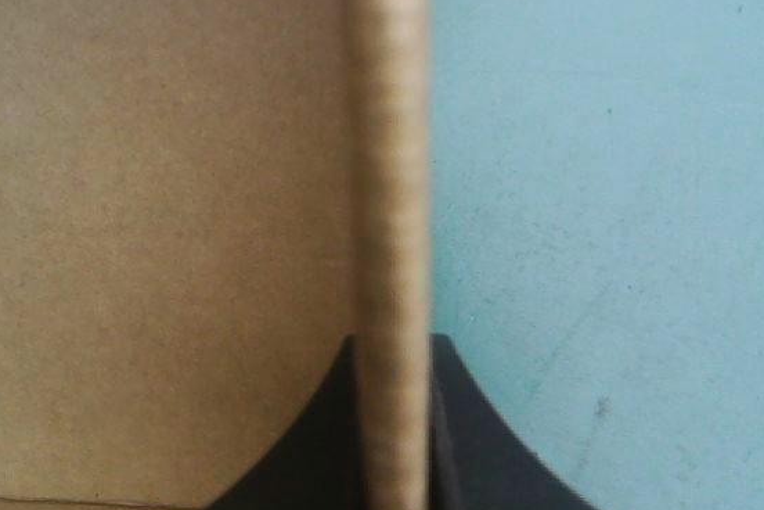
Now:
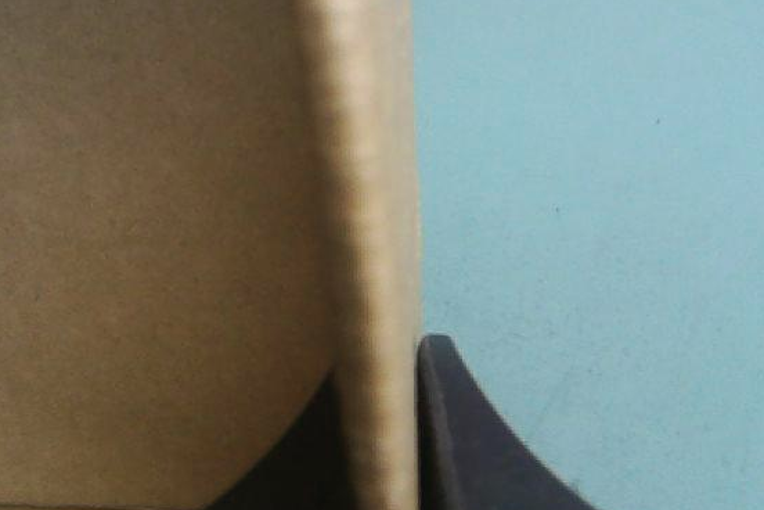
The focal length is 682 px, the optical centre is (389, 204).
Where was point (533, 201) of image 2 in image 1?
[581, 100]
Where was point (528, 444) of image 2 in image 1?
[554, 358]
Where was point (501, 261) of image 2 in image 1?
[540, 166]
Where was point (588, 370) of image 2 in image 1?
[629, 286]
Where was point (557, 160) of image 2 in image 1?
[613, 53]
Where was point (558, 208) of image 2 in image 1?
[610, 108]
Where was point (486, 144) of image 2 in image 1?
[532, 36]
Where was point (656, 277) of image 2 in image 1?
[719, 188]
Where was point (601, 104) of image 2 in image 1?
out of view
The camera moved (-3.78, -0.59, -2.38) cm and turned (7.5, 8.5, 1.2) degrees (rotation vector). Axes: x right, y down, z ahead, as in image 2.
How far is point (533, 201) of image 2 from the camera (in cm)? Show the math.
Match in image 1: (581, 100)
Lens distortion: small
Without the rotation = (581, 100) rotated by (-7.5, -8.5, -1.2) degrees = (473, 189)
Disparity in x = 473 - 533 = -60 px
Pixels from centre = 473 - 389 = 84 px
Depth = (focal length · move right - pixels from centre · move ahead) / disparity = (682 · (-3.78) - 84 · (-2.38)) / (-60) = (-2577.96 - (-199.92)) / (-60) = -2378.04 / (-60) = 39.6 cm
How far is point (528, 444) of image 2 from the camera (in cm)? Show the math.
Match in image 1: (554, 358)
Lens distortion: small
Without the rotation = (554, 358) rotated by (-7.5, -8.5, -1.2) degrees = (458, 448)
Disparity in x = 458 - 528 = -70 px
Pixels from centre = 458 - 389 = 69 px
Depth = (focal length · move right - pixels from centre · move ahead) / disparity = (682 · (-3.78) - 69 · (-2.38)) / (-70) = (-2577.96 - (-164.22)) / (-70) = -2413.74 / (-70) = 34.5 cm
